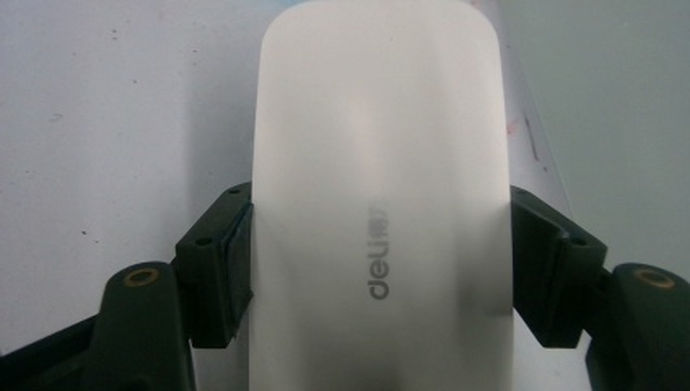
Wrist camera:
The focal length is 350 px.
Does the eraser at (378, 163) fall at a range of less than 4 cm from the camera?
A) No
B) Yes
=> A)
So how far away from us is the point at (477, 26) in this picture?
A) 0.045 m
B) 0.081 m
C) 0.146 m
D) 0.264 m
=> B)
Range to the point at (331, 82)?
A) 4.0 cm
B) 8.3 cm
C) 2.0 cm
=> B)
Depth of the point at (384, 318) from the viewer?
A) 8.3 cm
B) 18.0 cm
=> A)
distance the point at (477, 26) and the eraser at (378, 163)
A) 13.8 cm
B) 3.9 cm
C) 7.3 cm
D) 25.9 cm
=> B)
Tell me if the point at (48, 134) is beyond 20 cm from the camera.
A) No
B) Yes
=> A)
